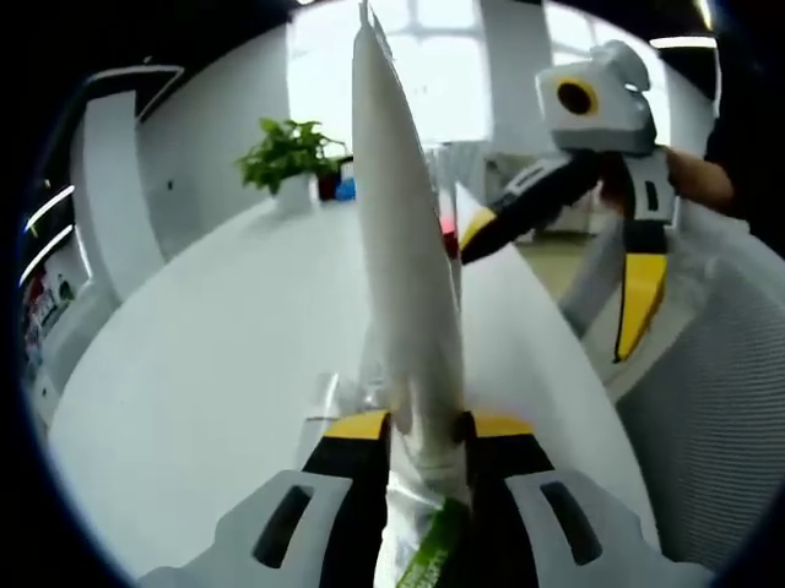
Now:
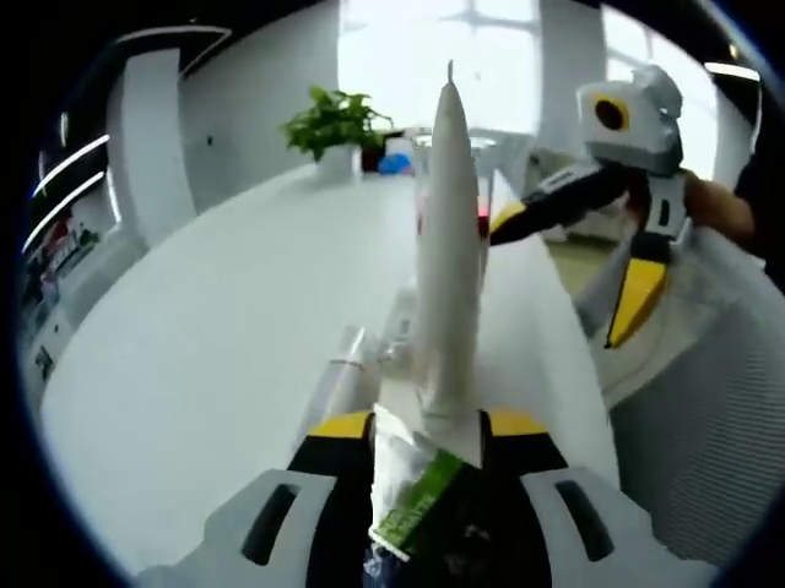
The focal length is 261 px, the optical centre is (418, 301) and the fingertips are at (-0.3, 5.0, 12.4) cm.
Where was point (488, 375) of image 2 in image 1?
[481, 402]
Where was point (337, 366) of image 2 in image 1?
[314, 424]
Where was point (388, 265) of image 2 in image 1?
[356, 298]
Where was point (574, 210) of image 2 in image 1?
[549, 209]
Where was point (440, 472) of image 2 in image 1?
[450, 521]
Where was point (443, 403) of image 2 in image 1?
[437, 455]
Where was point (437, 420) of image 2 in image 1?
[434, 470]
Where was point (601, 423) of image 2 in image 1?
[615, 430]
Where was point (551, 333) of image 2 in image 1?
[541, 347]
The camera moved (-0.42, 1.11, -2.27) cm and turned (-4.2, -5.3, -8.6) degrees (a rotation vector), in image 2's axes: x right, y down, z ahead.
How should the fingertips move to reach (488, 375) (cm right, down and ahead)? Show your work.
Same point in image 1: (481, 402)
Lens distortion: too large to triangulate
Estimated depth ≈ 19.9 cm
Right of the camera ≈ 5.7 cm
Down from the camera ≈ 5.9 cm
Offset = (right, down, depth) − fingertips = (5.7, 5.9, 19.9) − (-0.3, 5.0, 12.4) = (6.0, 0.9, 7.5) cm
Between the fingers? no
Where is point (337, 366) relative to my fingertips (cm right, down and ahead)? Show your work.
Same point in image 1: (314, 424)
Lens distortion: too large to triangulate
Estimated depth ≈ 18.8 cm
Right of the camera ≈ -6.1 cm
Down from the camera ≈ 5.0 cm
Offset = (right, down, depth) − fingertips = (-6.1, 5.0, 18.8) − (-0.3, 5.0, 12.4) = (-5.8, 0.0, 6.4) cm
Between the fingers? no
